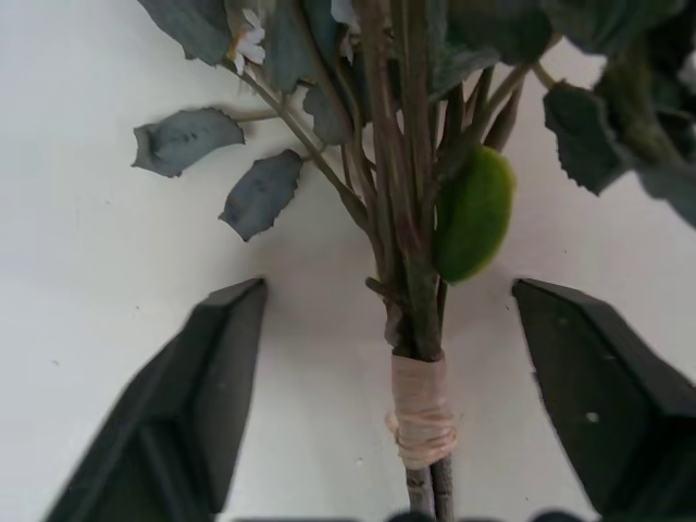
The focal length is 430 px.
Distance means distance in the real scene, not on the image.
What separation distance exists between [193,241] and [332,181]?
40 millimetres

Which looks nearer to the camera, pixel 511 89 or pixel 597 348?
pixel 597 348

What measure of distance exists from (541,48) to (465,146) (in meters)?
0.022

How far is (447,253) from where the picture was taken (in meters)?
0.086

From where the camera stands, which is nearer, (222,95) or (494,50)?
(494,50)

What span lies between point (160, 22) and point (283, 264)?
0.063 meters

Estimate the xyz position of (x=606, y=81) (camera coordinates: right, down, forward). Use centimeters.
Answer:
(4.0, -2.8, 6.5)

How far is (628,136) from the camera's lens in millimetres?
64

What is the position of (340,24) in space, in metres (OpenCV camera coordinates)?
(-0.001, -0.048, 0.086)

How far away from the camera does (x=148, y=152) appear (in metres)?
0.104

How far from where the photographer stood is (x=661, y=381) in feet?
0.207

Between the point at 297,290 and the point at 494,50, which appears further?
the point at 297,290

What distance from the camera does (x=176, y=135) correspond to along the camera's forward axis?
10.5 cm

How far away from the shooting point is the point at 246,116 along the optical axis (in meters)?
0.112

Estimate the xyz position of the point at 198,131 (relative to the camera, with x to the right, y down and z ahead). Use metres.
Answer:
(-0.037, -0.032, 0.105)

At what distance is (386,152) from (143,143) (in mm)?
62

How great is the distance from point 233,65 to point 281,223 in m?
0.040

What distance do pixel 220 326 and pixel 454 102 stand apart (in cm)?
6.4

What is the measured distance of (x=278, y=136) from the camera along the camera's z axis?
112 millimetres

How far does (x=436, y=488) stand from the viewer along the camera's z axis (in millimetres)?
106

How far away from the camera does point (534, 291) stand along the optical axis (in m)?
0.098
